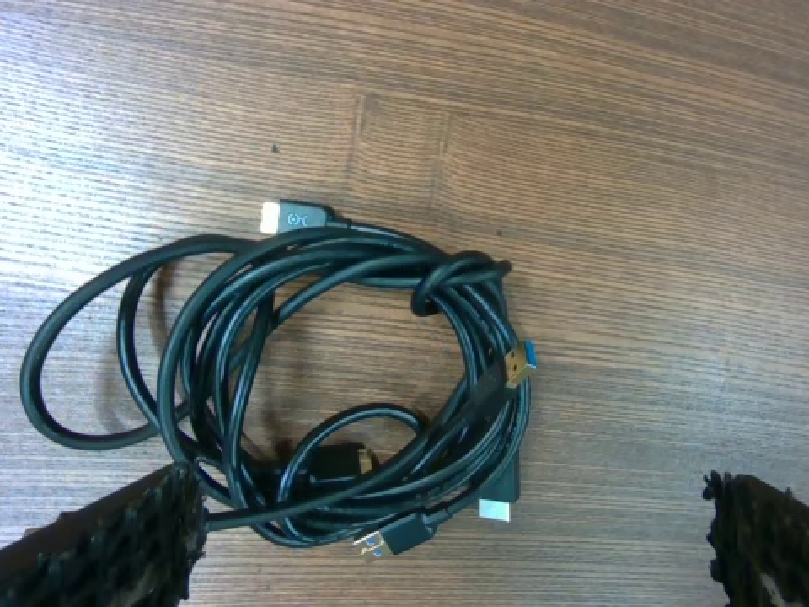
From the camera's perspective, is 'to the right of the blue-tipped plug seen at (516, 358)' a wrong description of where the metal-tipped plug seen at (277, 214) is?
Yes
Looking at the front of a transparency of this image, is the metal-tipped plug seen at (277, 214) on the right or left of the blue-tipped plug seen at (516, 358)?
Left
